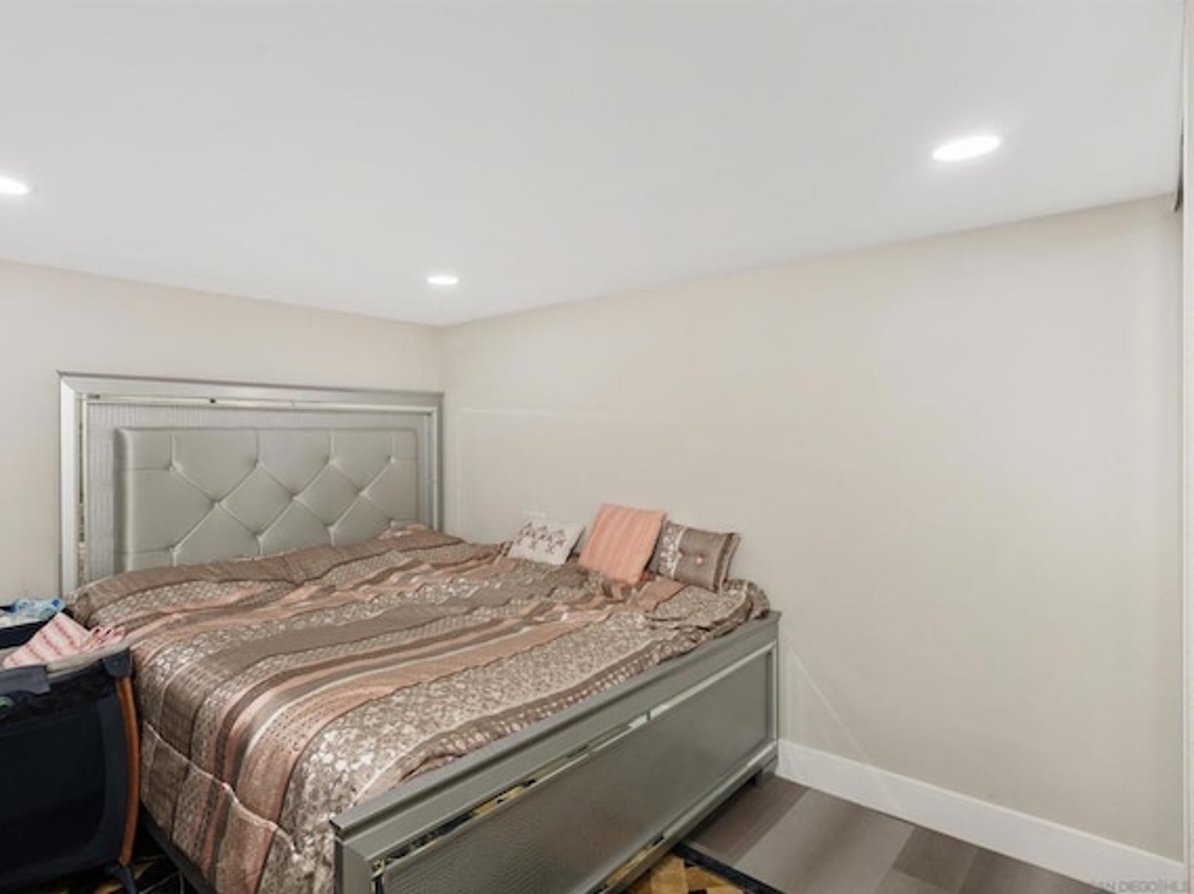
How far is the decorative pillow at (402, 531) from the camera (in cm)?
405.5
